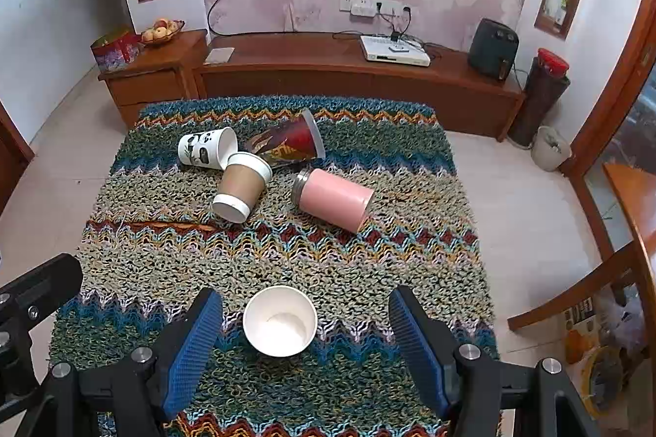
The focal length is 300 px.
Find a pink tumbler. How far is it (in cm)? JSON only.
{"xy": [330, 197], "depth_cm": 40.1}
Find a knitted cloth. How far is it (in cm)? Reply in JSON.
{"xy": [339, 410], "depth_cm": 30.0}
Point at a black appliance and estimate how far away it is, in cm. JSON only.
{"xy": [494, 46], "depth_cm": 117.1}
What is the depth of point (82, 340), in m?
0.330
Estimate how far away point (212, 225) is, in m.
0.443
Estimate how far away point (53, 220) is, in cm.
122.8
